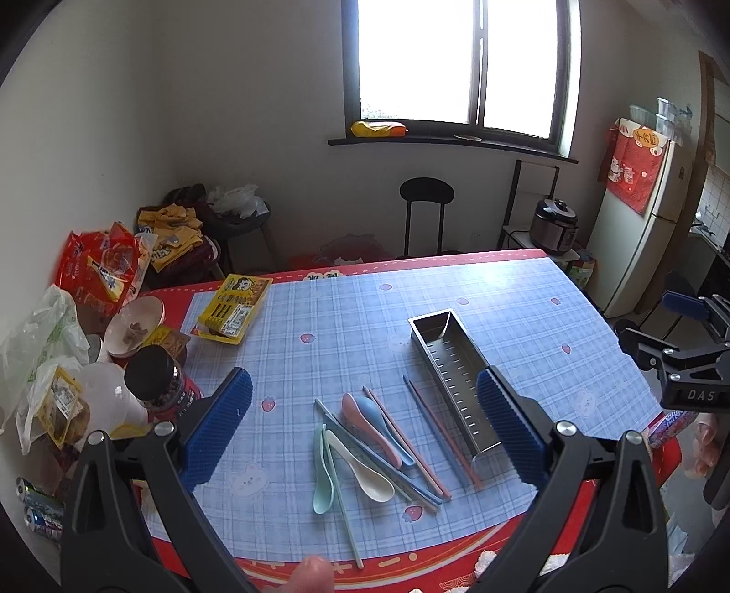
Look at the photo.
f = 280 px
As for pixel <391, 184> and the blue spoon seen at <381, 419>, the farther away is pixel <391, 184>.
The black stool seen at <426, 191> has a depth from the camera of 118.0 centimeters.
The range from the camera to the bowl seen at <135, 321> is 53.7 centimeters.
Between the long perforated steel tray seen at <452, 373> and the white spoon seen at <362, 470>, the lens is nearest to the white spoon.
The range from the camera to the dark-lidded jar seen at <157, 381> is 30.3 centimeters.
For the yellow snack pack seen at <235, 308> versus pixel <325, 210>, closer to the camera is the yellow snack pack seen at <235, 308>.
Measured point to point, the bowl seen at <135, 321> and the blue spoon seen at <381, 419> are 63.6 centimeters apart.
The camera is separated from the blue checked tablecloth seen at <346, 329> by 56.3 centimeters.
